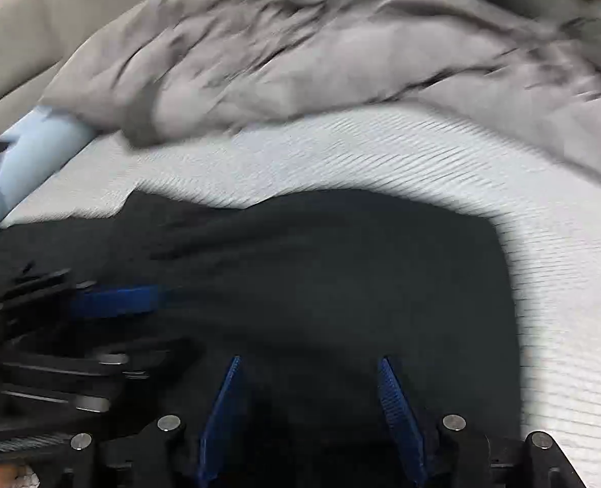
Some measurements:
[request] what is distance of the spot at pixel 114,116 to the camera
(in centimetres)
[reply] 62.8 cm
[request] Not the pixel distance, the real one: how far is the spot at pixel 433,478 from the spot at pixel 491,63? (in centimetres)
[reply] 54.7 cm
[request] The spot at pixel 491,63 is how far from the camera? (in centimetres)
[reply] 37.3 cm
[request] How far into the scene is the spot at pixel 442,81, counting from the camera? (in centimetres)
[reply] 39.2 cm
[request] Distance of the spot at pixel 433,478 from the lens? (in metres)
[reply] 0.052 m
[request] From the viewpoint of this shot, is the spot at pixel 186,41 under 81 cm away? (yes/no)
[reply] yes
